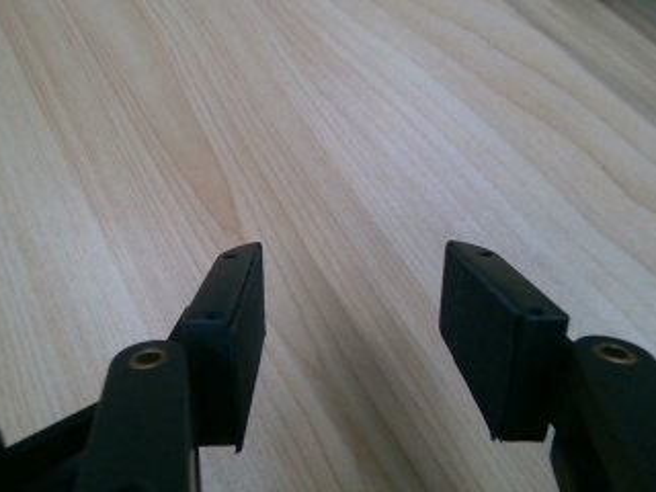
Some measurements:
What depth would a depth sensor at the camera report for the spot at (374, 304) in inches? 5.2
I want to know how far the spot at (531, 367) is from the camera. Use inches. 2.8
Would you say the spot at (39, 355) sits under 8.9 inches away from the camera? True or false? true
